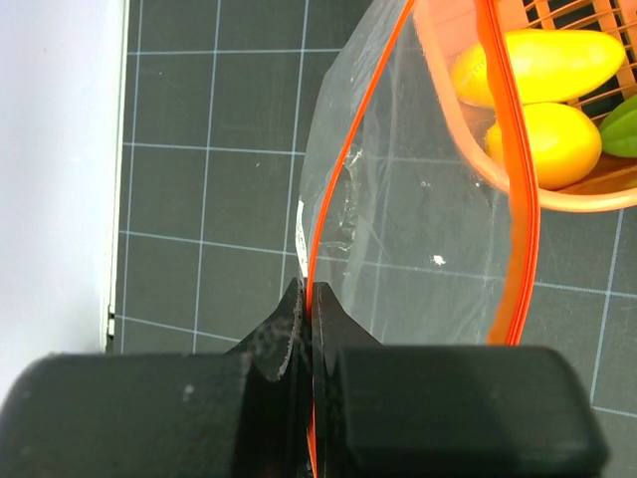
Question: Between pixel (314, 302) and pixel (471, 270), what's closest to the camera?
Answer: Pixel (314, 302) is the nearer one.

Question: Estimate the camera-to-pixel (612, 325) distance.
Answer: It's about 35.0 cm away.

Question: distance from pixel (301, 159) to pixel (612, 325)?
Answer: Around 33.5 cm.

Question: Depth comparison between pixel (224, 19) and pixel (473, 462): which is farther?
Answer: My answer is pixel (224, 19).

